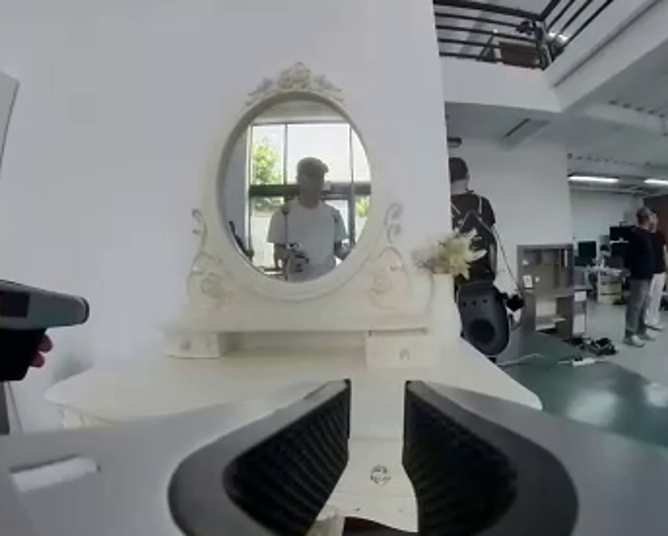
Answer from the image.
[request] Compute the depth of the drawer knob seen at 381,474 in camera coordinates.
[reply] About 19.7 inches.
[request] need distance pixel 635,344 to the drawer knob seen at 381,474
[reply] Around 173.1 inches.
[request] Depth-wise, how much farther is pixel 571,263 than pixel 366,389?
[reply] Depth difference is 119.9 inches.
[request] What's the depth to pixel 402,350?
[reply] About 28.8 inches from the camera.
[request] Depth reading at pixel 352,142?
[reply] Around 35.4 inches.
